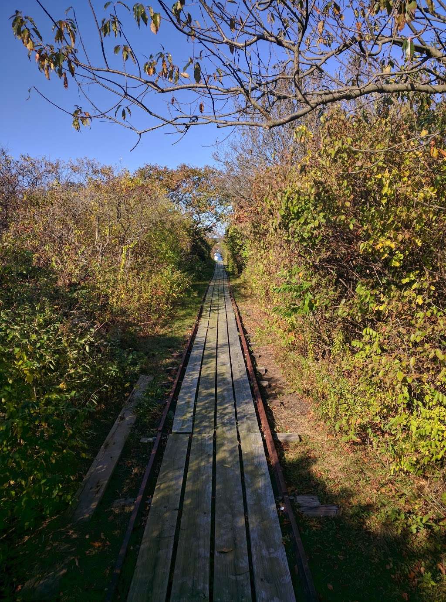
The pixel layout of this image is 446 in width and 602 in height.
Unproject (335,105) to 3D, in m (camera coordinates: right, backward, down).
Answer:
(1.55, -4.68, -2.70)

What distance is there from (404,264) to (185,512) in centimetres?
368

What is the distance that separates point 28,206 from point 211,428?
37.8 ft

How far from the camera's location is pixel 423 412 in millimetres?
3414

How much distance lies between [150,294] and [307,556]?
30.1 feet

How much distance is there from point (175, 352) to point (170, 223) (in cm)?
970

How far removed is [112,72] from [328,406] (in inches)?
195

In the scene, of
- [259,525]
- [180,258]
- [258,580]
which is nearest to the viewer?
[258,580]

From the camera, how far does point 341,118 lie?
14.9 feet

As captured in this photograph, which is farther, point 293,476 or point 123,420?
point 123,420

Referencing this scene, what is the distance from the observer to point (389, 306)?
12.4 feet

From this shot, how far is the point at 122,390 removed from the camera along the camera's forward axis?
252 inches

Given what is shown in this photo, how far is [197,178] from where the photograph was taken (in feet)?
99.1

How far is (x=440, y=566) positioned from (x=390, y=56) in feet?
16.3

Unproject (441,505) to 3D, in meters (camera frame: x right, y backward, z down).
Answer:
(2.21, -3.44, 2.07)

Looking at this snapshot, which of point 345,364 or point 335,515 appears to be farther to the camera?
point 345,364

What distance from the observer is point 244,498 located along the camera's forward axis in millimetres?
3709

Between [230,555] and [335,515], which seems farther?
[335,515]

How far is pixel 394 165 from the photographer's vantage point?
3.70 metres

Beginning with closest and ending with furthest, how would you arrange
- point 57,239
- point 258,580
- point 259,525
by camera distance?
point 258,580 → point 259,525 → point 57,239

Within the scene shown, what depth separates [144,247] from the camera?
13219mm

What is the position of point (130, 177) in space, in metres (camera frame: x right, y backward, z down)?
(-6.17, -22.62, -8.23)

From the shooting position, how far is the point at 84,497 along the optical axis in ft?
12.4
